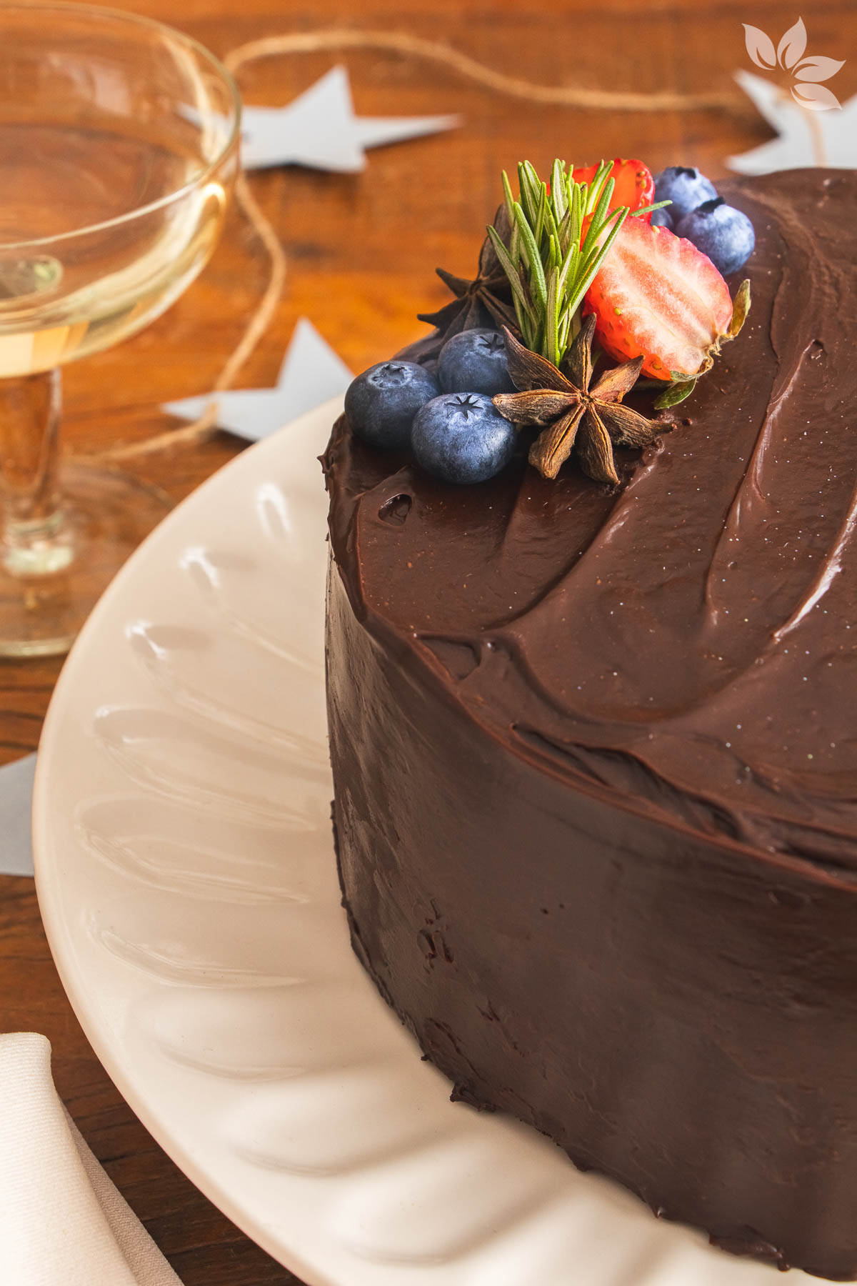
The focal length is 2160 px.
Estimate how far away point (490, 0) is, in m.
0.752
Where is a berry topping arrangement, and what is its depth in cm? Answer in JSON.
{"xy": [565, 326], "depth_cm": 41.6}
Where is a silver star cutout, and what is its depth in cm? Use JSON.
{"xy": [326, 128], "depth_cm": 68.9}
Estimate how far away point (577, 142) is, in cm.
68.9
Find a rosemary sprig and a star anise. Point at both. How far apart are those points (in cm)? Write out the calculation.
Rosemary sprig: at (555, 248), depth ~ 41.7 cm
Star anise: at (575, 406), depth ~ 41.3 cm
Offset across the image ~ 3.1 cm
Depth offset = 41.7 - 41.3 = 0.4 cm
Total distance = sqrt(offset across the image**2 + depth offset**2) = sqrt(3.1**2 + 0.4**2) = 3.1 cm
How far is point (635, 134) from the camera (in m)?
0.690
